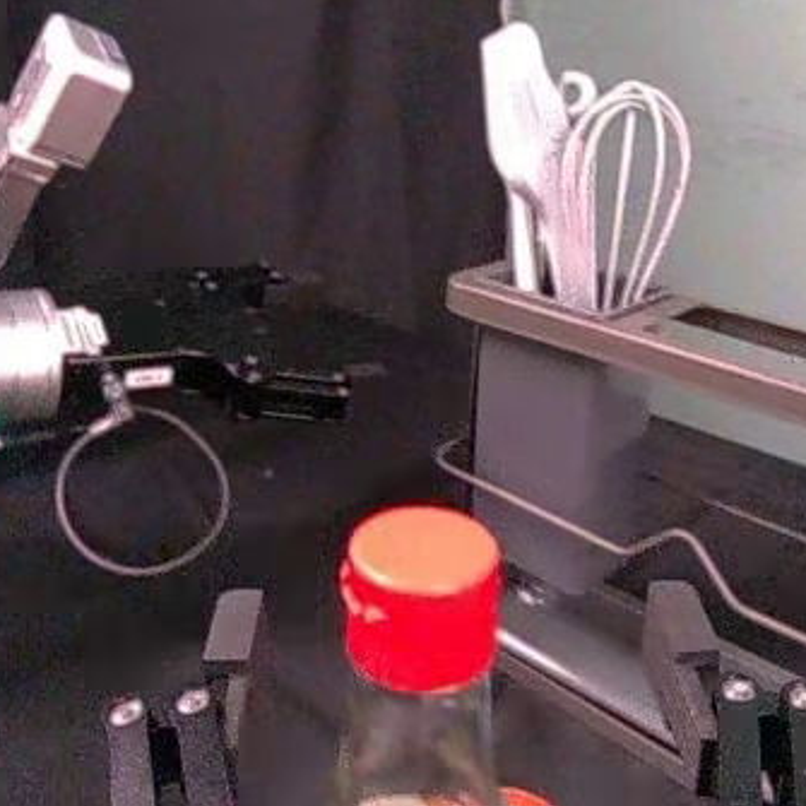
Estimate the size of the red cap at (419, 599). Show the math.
Real size ≈ 3.5 cm
Edge pixels: (419, 506), (419, 691)
Size in the image = 691 − 506 = 185 px
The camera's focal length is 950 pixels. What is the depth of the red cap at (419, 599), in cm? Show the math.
Distance = focal length × real size ÷ size in the image = 950 × 3.5 ÷ 185 = 18.0 cm
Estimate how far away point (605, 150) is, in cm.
96.3
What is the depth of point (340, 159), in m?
0.991
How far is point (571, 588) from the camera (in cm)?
37.9
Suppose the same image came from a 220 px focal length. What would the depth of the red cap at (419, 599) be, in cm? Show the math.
Distance = focal length × real size ÷ size in the image = 220 × 3.5 ÷ 185 = 4.2 cm
